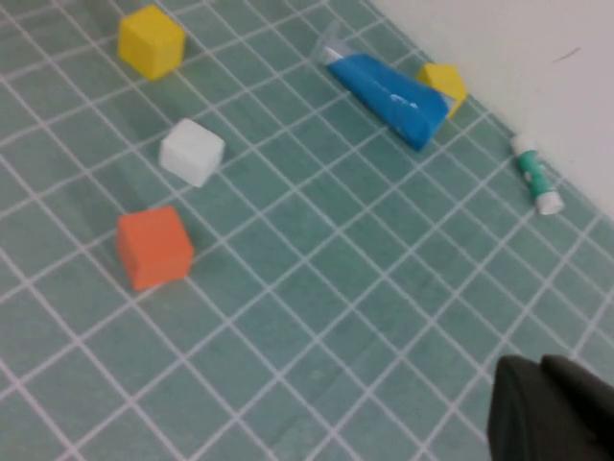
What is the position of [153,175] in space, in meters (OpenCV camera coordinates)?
(-0.109, -0.047, 0.434)

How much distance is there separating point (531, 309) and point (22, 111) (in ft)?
1.401

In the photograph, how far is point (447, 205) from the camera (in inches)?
20.47

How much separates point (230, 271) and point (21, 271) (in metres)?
0.133

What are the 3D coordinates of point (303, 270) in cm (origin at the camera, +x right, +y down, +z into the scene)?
(0.3, 2.4, 43.3)

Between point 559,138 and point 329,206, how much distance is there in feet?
0.885

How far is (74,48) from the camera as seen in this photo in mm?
462

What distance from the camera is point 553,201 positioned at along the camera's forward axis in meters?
0.545

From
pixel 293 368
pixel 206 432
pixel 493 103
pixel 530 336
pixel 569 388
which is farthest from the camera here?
pixel 493 103

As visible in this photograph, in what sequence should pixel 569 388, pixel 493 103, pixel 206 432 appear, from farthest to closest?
pixel 493 103 > pixel 206 432 > pixel 569 388

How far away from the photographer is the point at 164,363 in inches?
14.37

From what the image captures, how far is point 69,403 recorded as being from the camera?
0.337m

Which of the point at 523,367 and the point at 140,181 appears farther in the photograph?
the point at 140,181

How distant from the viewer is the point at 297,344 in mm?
400

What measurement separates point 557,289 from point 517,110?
195 millimetres

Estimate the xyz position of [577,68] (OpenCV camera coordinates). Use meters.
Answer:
(0.255, -0.156, 0.537)

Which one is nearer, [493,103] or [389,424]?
[389,424]

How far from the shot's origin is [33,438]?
32.3cm

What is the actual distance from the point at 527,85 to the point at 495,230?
161mm

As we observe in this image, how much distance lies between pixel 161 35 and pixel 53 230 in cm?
17.2

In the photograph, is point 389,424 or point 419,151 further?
point 419,151

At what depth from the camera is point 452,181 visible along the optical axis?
53.8cm

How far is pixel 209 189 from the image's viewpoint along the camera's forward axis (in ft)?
1.455
